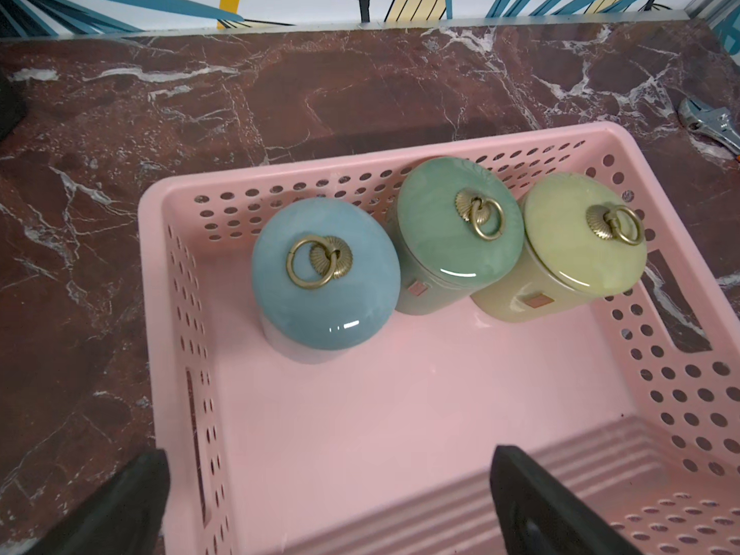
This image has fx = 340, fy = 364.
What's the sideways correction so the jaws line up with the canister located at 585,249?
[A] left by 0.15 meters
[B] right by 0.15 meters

[B] right by 0.15 meters

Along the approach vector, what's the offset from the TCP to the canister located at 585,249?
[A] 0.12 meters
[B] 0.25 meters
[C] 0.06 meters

[A] 0.12 meters

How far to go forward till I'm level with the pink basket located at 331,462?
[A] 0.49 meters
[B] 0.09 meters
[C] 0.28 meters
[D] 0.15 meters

[B] 0.09 meters

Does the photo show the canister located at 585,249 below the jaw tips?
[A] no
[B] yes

[A] no

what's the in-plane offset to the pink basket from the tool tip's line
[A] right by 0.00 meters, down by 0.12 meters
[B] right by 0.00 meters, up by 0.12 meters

[A] right by 0.00 meters, down by 0.12 meters

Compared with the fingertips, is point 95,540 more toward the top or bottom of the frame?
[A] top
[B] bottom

[B] bottom

